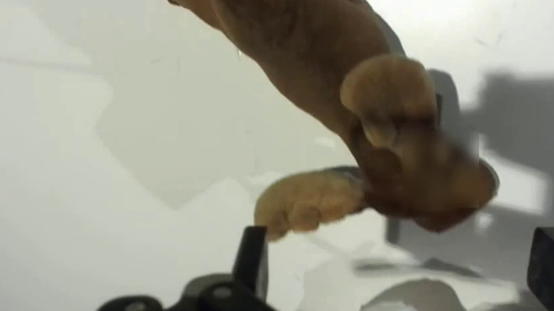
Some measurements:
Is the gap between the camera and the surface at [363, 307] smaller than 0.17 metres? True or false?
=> false
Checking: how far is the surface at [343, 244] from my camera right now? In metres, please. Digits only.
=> 0.321
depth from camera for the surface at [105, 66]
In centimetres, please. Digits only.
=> 36.1
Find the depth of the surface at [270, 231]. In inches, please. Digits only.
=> 9.7
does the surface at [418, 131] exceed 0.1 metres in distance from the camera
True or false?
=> true
